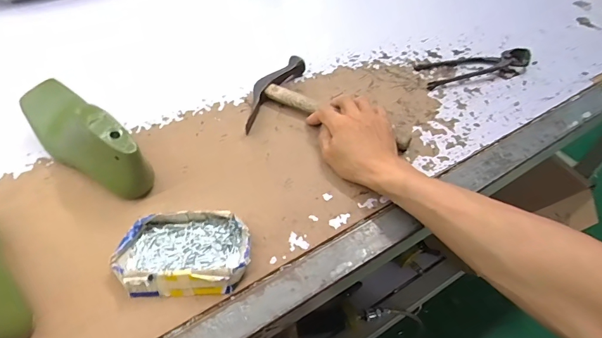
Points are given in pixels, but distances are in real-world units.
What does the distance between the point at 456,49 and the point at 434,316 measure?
2.284ft

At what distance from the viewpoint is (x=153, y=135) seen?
509 millimetres

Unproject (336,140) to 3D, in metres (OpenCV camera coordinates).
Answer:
(0.042, -0.033, 0.443)

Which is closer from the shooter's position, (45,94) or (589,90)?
(45,94)

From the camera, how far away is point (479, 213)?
0.328 m

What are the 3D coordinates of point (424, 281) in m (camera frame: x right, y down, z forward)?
(0.254, 0.232, 0.781)

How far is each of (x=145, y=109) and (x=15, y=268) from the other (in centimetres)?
26.2

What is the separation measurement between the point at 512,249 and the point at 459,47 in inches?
17.46

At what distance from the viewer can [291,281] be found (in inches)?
14.49

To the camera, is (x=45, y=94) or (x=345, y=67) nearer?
(x=45, y=94)

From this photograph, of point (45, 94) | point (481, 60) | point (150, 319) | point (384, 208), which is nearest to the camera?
point (150, 319)

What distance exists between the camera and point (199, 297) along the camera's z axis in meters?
0.358

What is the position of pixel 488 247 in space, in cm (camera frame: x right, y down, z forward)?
(15.4, 6.4, 31.4)

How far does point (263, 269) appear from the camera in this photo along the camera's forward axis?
1.245ft

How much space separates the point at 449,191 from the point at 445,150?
0.457 ft

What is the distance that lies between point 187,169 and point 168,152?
0.140 feet

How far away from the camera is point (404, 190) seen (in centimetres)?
37.8

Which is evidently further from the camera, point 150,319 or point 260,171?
point 260,171

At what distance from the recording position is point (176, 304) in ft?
1.166

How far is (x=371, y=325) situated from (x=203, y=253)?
17.65 inches

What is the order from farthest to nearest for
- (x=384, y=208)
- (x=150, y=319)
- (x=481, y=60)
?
(x=481, y=60) → (x=384, y=208) → (x=150, y=319)

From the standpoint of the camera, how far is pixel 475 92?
1.839 feet

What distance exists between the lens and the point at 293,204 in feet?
1.406
